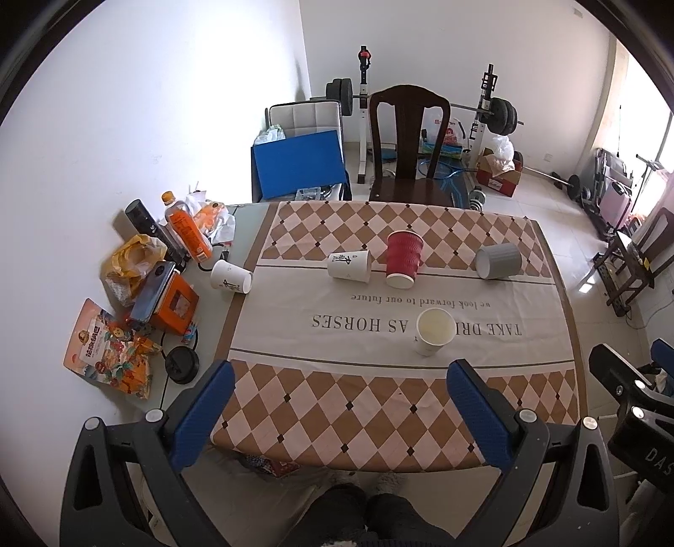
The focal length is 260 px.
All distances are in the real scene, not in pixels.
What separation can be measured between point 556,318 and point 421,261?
1.358ft

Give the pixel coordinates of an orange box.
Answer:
(175, 303)

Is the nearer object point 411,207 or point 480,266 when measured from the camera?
point 480,266

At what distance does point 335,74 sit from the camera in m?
1.732

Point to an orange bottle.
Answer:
(185,227)

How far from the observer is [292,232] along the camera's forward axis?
706 mm

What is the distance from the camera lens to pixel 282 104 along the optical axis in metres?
1.163

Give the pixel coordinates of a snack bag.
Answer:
(108,349)

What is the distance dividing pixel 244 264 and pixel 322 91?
2120mm

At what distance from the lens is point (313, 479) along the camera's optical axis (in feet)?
2.164

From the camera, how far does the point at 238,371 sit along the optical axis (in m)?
0.499

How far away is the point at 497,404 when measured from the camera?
73 mm

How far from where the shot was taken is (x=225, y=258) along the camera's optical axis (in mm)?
673

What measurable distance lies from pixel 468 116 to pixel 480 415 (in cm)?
260.3

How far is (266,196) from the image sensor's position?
122.3 centimetres

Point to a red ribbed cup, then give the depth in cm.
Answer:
[403, 260], 54.4 cm

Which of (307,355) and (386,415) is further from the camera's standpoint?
(307,355)

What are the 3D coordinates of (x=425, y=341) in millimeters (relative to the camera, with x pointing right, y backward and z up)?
(150, -423, -97)

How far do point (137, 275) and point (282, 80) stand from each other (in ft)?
5.084

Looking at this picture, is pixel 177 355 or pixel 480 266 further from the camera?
pixel 480 266

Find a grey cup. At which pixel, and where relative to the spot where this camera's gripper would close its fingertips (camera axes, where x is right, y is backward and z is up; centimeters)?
(499, 261), offset (37.8, -39.0, 9.0)

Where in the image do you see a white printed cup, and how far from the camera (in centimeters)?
(350,265), 55.8 centimeters

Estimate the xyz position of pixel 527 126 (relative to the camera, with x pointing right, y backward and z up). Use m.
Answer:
(1.880, -1.690, 1.578)
